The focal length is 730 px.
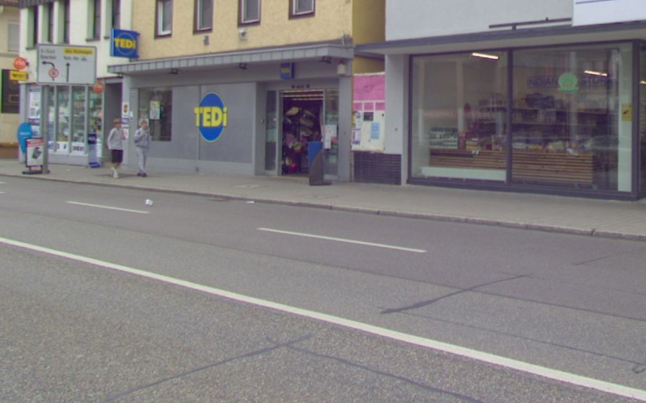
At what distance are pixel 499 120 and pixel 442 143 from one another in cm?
245

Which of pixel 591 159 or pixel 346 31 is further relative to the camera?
pixel 346 31

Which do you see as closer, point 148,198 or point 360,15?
point 148,198

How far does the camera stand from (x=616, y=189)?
14464 mm

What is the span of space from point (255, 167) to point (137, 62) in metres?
7.05

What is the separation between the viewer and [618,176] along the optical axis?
1355 cm

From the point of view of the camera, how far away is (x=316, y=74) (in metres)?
18.8

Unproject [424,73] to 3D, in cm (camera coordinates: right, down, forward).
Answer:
(246, -297, 1730)

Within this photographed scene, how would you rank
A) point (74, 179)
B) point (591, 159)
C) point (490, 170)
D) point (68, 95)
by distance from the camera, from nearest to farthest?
point (591, 159), point (490, 170), point (74, 179), point (68, 95)

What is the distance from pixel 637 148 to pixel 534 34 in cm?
280

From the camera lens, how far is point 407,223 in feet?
39.6

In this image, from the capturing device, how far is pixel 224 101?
21701 mm

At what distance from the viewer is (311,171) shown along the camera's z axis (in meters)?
22.3

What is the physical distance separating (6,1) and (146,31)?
44.3 ft

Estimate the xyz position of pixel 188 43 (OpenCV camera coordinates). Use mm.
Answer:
(-4178, -4798, 23013)

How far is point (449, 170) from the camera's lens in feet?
53.9

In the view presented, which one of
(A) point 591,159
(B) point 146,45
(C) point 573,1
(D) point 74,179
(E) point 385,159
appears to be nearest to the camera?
(C) point 573,1

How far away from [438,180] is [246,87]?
6571mm

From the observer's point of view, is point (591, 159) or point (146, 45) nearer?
point (591, 159)

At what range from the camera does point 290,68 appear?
19346mm

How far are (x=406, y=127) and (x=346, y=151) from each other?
6.30 ft

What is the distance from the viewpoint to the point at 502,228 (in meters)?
11.1

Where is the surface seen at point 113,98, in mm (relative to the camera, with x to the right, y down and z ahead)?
(-7547, -3658, 27183)
